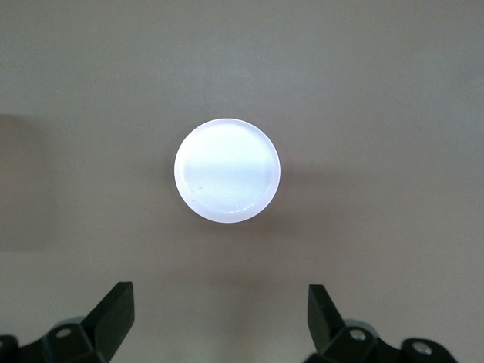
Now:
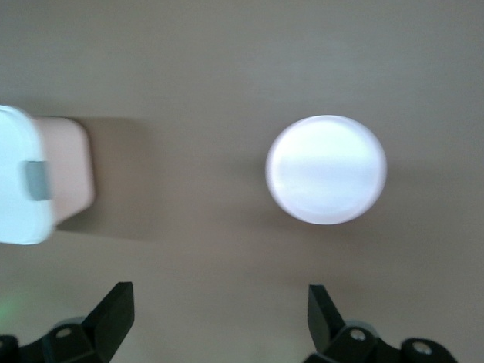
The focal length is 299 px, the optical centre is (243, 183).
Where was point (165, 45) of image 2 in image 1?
[58, 38]
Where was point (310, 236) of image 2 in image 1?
[218, 235]
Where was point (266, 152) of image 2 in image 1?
[172, 154]
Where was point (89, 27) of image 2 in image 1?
out of view
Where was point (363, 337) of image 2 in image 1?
on the gripper
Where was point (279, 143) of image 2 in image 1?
[184, 146]
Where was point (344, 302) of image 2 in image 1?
[252, 295]
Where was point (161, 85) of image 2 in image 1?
[55, 81]
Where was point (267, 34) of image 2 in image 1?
[168, 37]
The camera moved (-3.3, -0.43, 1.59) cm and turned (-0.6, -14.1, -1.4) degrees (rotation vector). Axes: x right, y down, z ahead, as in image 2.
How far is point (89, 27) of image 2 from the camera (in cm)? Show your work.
Same point in image 1: out of view, so can't triangulate
Depth by eye ≈ 56.5 cm
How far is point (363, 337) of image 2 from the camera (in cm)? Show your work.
Same point in image 1: it moves with the camera, so can't triangulate
Depth by eye ≈ 10.2 cm
